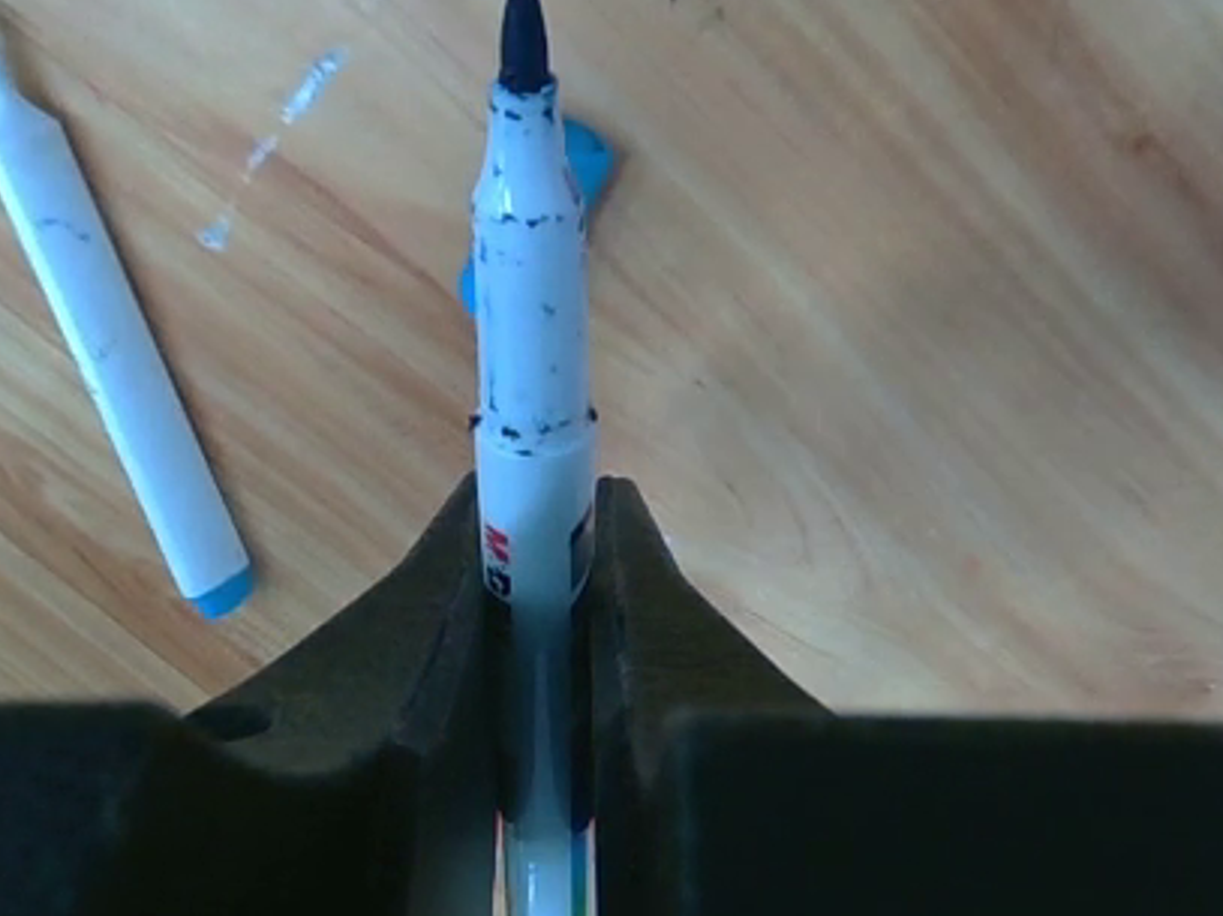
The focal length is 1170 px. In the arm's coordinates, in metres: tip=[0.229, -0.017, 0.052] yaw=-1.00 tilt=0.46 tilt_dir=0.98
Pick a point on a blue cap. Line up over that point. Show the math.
Blue cap: at (214, 602)
Spot straight below the gripper: (614, 366)
Gap right in the image ≈ -0.073 m
Gap up in the image ≈ -0.052 m
Image right, in the arm's axes = (cos(yaw), sin(yaw)) = (cos(-1.00), sin(-1.00)) = (0.540, -0.841)
Image up, in the arm's axes = (-sin(yaw), cos(yaw)) = (0.841, 0.540)
Move = gap right * image right + gap up * image up = -0.073 * (0.540, -0.841) + (-0.052) * (0.841, 0.540) = (-0.083, 0.033) m
Target = tip + move = (0.229, -0.017) + (-0.083, 0.033) = (0.146, 0.016) m
Distance to move = sqrt((-0.083)^2 + 0.033^2) = 0.089 m
Lined up already (within 0.02 m)? 0.089 >= 0.02, so no
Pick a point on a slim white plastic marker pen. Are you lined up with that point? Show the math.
Slim white plastic marker pen: at (28, 157)
Spot straight below the gripper: (614, 366)
Gap right in the image ≈ -0.092 m
Gap up in the image ≈ 0.031 m
Image right, in the arm's axes = (cos(yaw), sin(yaw)) = (cos(-1.00), sin(-1.00)) = (0.540, -0.841)
Image up, in the arm's axes = (-sin(yaw), cos(yaw)) = (0.841, 0.540)
Move = gap right * image right + gap up * image up = -0.092 * (0.540, -0.841) + 0.031 * (0.841, 0.540) = (-0.024, 0.094) m
Target = tip + move = (0.229, -0.017) + (-0.024, 0.094) = (0.205, 0.077) m
Distance to move = sqrt((-0.024)^2 + 0.094^2) = 0.097 m
Lined up (within 0.02 m)? 0.097 >= 0.02, so no
